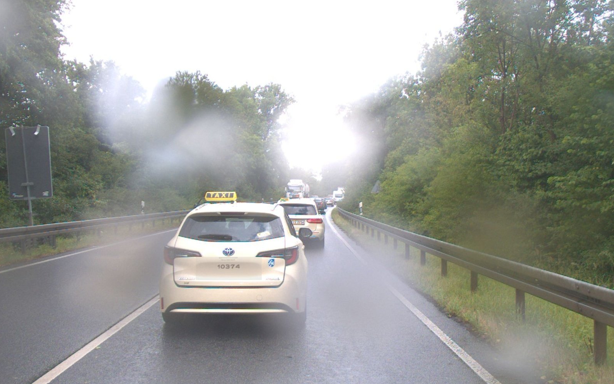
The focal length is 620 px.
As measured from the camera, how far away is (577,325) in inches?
280

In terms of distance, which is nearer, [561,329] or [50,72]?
[561,329]

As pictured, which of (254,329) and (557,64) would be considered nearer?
(254,329)

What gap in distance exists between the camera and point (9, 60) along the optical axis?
18.6m

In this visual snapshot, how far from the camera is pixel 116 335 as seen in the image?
6837 millimetres

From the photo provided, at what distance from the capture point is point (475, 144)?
2280 centimetres

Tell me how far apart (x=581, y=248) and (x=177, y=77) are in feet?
173

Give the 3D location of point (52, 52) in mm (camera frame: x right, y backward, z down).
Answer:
(-8749, -21377, -4579)

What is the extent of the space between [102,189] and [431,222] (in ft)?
52.9

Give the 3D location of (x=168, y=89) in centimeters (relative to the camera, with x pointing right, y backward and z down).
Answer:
(-1393, -6284, -984)

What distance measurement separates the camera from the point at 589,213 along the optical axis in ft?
42.7

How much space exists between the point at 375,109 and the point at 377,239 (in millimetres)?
35344

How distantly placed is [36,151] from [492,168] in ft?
44.5

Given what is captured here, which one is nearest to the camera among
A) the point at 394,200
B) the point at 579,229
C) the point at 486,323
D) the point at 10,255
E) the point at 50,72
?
the point at 486,323

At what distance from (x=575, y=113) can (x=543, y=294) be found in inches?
298

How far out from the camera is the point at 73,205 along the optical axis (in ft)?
84.8

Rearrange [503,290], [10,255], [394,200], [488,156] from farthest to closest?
[394,200] > [488,156] > [10,255] > [503,290]

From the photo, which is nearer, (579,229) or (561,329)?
(561,329)

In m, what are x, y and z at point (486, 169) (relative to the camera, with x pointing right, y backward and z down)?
(5.68, -19.77, -0.68)

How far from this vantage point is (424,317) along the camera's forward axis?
816 cm

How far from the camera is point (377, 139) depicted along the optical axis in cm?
6866

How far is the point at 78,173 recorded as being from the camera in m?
30.2

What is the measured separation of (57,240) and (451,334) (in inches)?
635
